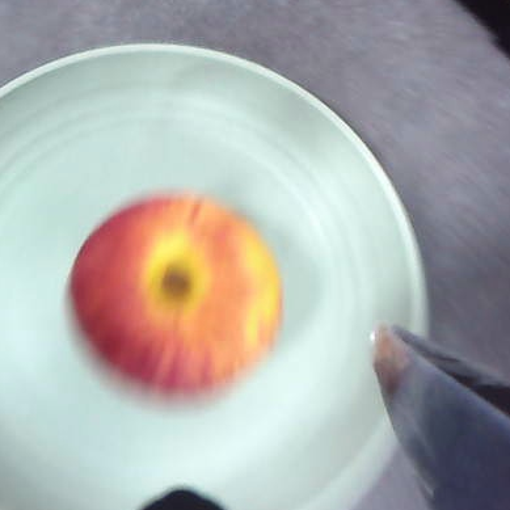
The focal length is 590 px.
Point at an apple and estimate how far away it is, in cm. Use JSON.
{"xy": [176, 285], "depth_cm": 17.1}
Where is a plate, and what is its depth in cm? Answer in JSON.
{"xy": [55, 451], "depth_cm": 23.3}
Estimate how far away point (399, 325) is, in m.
0.22
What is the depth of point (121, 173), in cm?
25.4
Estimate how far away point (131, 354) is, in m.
0.17
